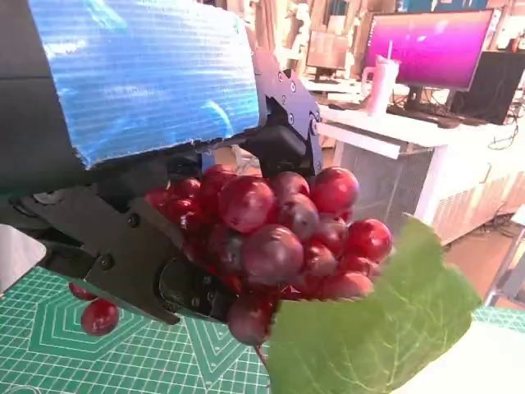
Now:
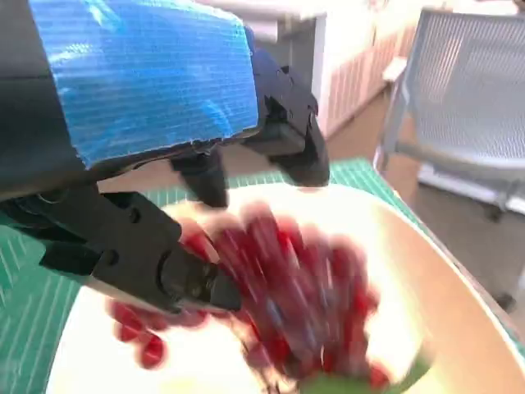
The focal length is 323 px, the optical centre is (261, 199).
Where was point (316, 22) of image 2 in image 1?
[435, 151]
